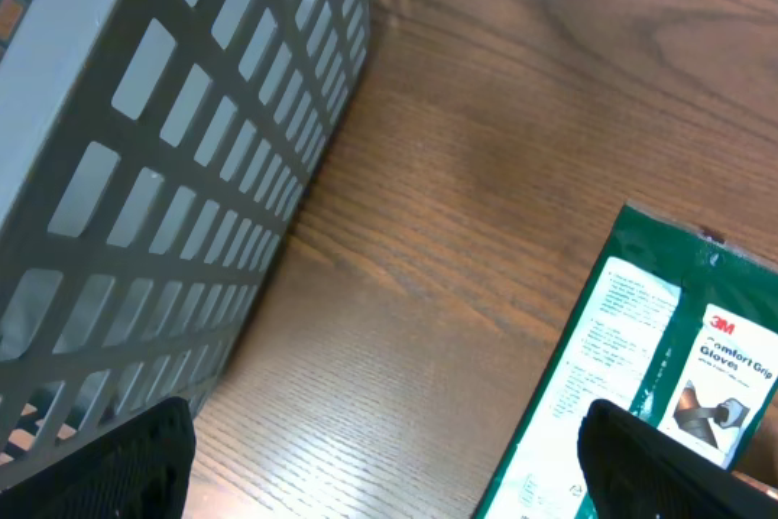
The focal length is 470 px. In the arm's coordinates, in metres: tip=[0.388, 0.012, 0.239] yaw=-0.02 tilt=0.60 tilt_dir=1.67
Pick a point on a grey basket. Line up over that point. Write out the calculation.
Grey basket: pixel (133, 162)
Where the gripper would land: (407, 354)
Offset right in the picture: about -0.072 m
Offset up in the picture: about 0.066 m
Picture right, in the arm's axes = (cos(yaw), sin(yaw)) = (cos(-0.02), sin(-0.02)) = (1.000, -0.020)
Picture up, in the arm's axes = (-sin(yaw), cos(yaw)) = (0.020, 1.000)
Move = offset right * picture right + offset up * picture up = -0.072 * (1.000, -0.020) + 0.066 * (0.020, 1.000) = (-0.071, 0.067) m
Goal = tip + move = (0.388, 0.012) + (-0.071, 0.067) = (0.317, 0.079) m
Length of the move = sqrt((-0.071)^2 + 0.067^2) = 0.098 m
Already lined up (within 0.02 m)? 0.098 >= 0.02, so no
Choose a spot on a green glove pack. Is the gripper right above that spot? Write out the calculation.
Green glove pack: pixel (683, 337)
Where the gripper would land: (407, 354)
Offset right in the picture: about 0.183 m
Offset up in the picture: about 0.014 m
Picture right, in the arm's axes = (cos(yaw), sin(yaw)) = (cos(-0.02), sin(-0.02)) = (1.000, -0.020)
Picture up, in the arm's axes = (-sin(yaw), cos(yaw)) = (0.020, 1.000)
Move = offset right * picture right + offset up * picture up = 0.183 * (1.000, -0.020) + 0.014 * (0.020, 1.000) = (0.183, 0.010) m
Goal = tip + move = (0.388, 0.012) + (0.183, 0.010) = (0.571, 0.022) m
Length of the move = sqrt(0.183^2 + 0.010^2) = 0.183 m
Lined up (within 0.02 m)? 0.183 >= 0.02, so no
